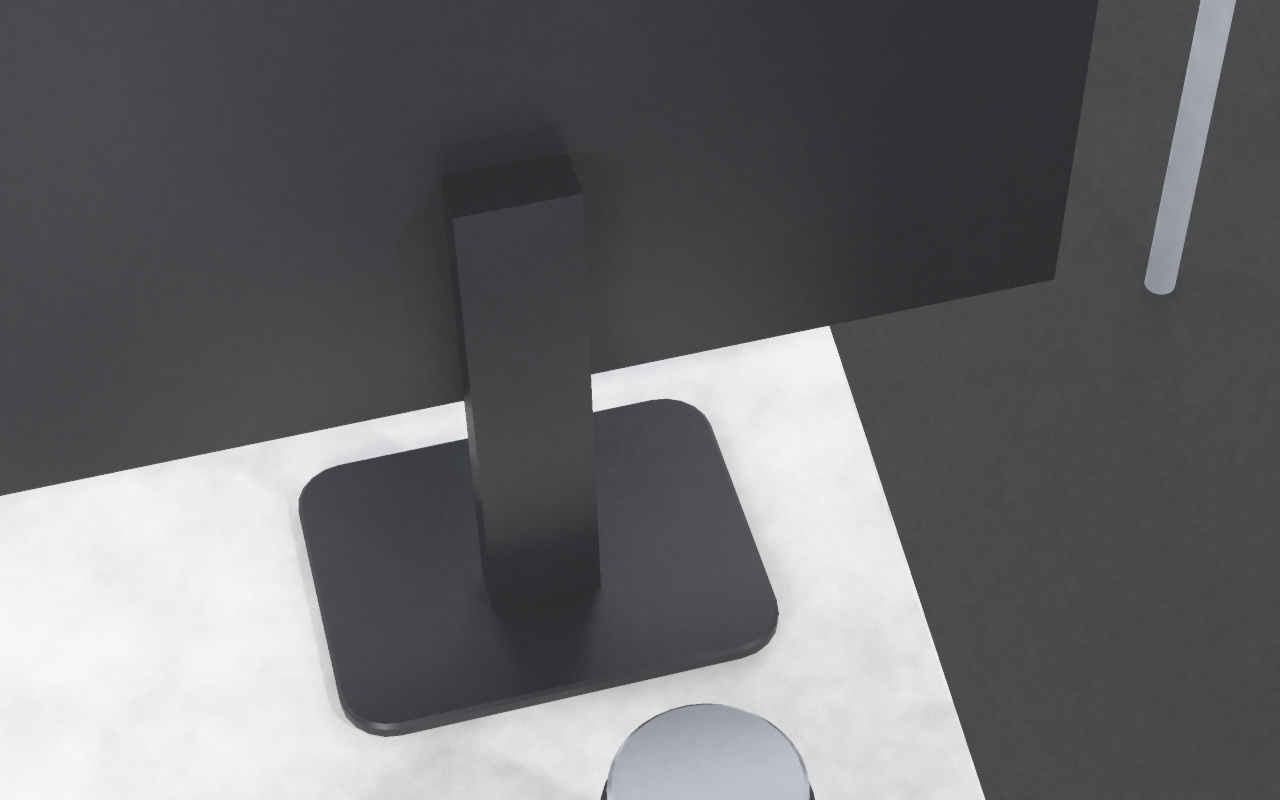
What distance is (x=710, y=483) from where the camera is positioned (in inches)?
49.28

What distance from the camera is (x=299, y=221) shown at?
101.3 cm

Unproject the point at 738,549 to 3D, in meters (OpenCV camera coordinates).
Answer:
(0.050, 0.075, 1.223)

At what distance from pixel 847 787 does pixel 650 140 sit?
12.82 inches

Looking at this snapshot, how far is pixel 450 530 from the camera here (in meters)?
1.234

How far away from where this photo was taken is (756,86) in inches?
40.31

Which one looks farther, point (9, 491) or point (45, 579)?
point (45, 579)

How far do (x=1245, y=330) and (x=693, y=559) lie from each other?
113.5cm

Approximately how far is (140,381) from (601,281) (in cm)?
20.7

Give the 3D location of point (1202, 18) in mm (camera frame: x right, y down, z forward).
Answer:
(466, -316, 2011)

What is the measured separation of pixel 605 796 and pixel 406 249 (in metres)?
0.248

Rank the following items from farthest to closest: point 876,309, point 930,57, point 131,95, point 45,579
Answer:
1. point 45,579
2. point 876,309
3. point 930,57
4. point 131,95

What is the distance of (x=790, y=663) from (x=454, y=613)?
0.167 meters

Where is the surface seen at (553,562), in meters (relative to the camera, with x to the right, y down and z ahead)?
(-0.042, 0.079, 1.184)

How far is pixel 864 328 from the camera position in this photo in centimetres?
222.4

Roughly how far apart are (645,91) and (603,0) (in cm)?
5.4

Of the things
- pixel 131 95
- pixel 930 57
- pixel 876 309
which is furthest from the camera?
pixel 876 309

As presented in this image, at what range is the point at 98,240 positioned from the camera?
0.992m

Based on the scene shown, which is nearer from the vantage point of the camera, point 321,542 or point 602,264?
point 602,264

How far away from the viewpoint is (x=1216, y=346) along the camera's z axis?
2.203 m

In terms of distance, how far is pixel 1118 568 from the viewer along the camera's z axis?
203.7cm

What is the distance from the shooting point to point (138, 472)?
1276 millimetres
